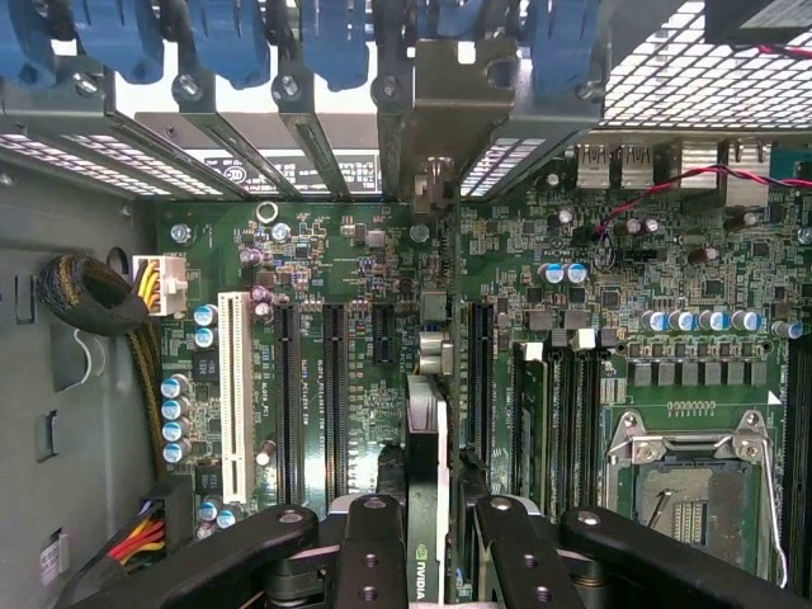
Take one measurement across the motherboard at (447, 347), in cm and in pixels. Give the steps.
Real span ≈ 27.9 cm
Endpoints: (161, 326), (796, 374)
Span in the image = √((796 − 161)² + (374 − 326)²) = 637 px
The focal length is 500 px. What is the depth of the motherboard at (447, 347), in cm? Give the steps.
Distance = focal length × real span / span in the image = 500 × 27.9 / 637 = 21.9 cm
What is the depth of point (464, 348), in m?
0.214
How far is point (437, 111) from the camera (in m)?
0.105
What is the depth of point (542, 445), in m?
0.216
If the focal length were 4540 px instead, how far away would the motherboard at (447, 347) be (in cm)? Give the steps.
Distance = focal length × real span / span in the image = 4540 × 27.9 / 637 = 198.8 cm
